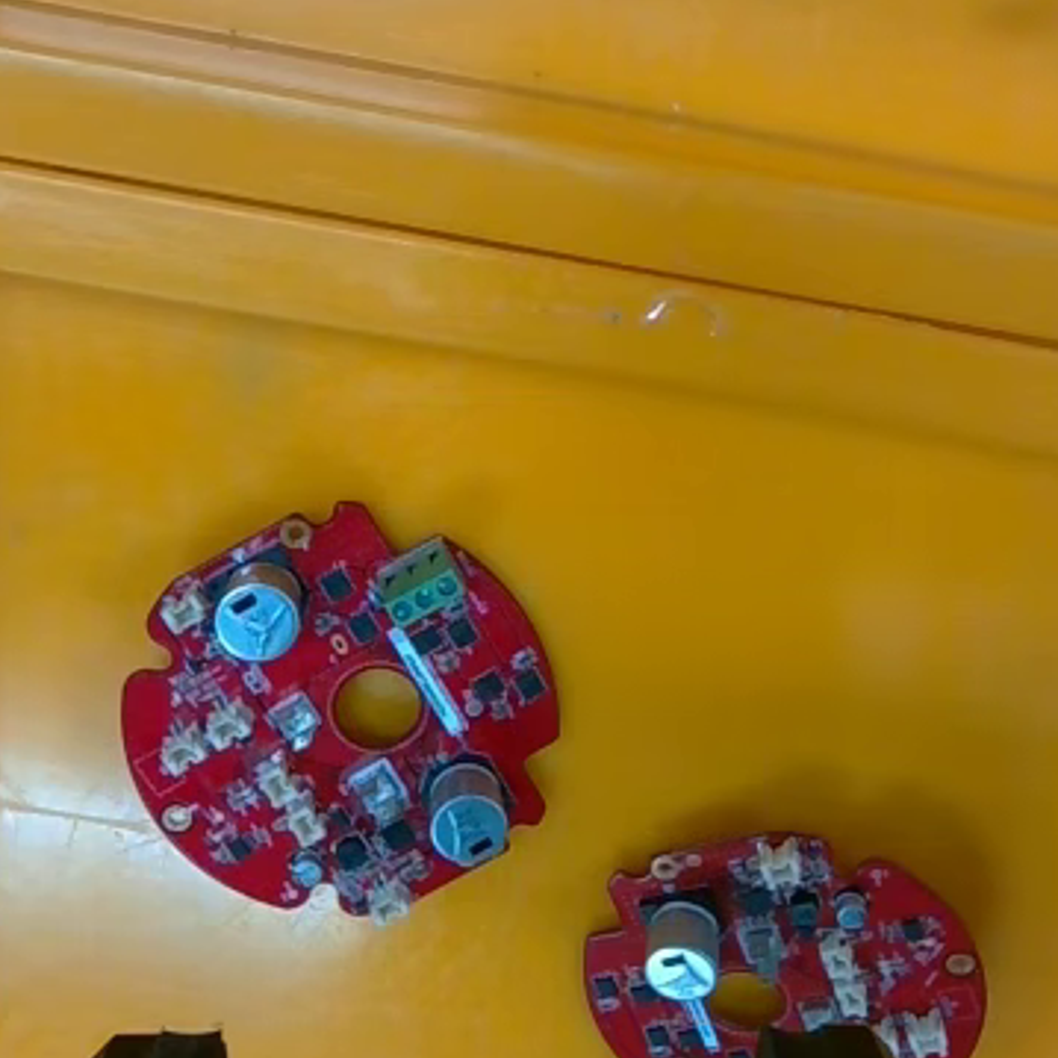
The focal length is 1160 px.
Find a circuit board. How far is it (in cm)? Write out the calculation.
Pixel: (260, 773)
Edge pixels: (162, 826), (518, 601)
Apparent size = √((518 − 162)² + (826 − 601)²) = 421 px
Actual size ≈ 9.2 cm
Depth = focal length × actual size ÷ apparent size = 1160 × 9.2 ÷ 421 = 25.3 cm
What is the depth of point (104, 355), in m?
0.232
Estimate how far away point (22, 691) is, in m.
0.260
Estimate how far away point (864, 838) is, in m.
0.266
